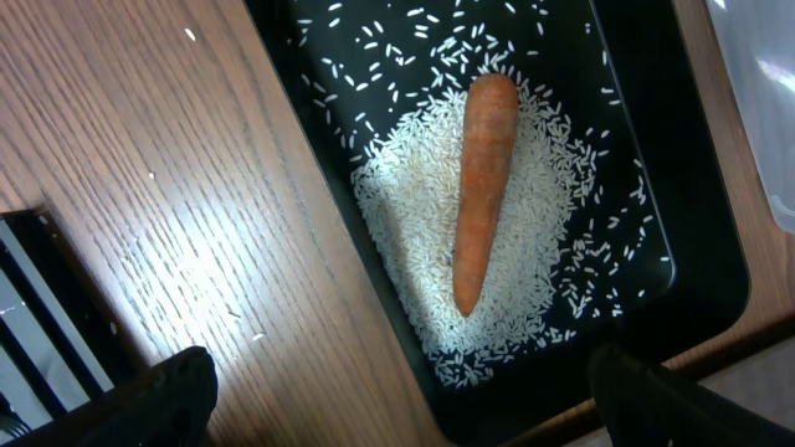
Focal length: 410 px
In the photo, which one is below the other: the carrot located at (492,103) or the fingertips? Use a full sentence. In the photo, the fingertips are below the carrot located at (492,103).
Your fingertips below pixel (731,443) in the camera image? No.
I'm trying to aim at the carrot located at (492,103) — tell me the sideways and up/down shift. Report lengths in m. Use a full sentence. You point straight at the carrot located at (492,103) after moving 0.046 m to the right and 0.038 m up.
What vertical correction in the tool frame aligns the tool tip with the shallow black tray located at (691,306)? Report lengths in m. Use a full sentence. The up/down offset of the shallow black tray located at (691,306) from the tool axis, in the tool frame, is 0.079 m down.
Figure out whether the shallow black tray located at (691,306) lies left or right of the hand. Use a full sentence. To center on the shallow black tray located at (691,306), the arm must translate right.
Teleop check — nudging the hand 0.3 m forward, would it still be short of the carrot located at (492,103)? no
